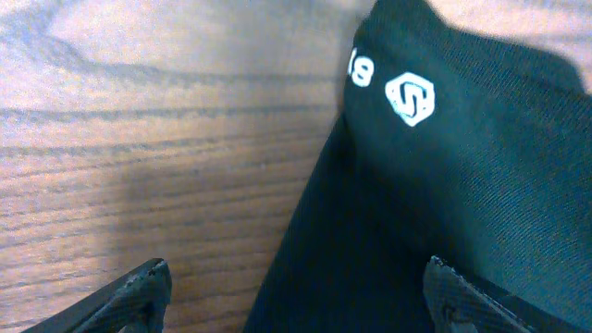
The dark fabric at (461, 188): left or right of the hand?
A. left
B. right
B. right
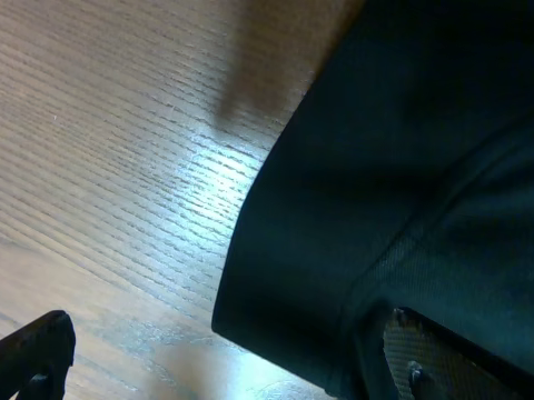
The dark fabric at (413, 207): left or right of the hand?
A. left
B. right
B. right
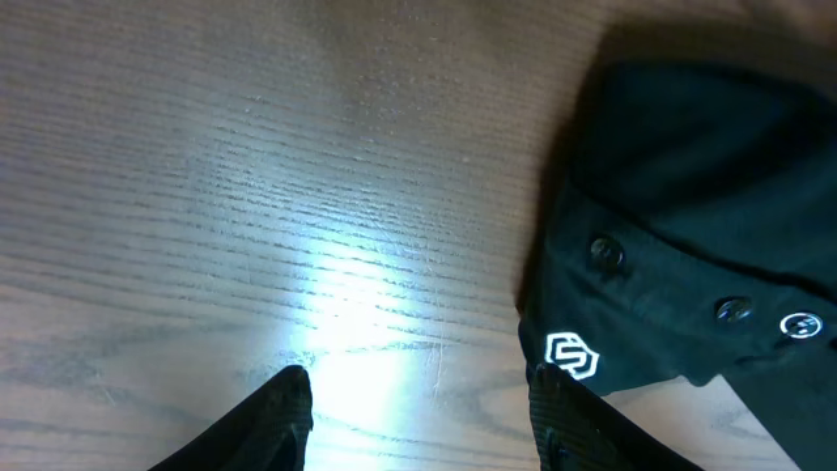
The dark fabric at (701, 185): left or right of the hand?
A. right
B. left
A. right
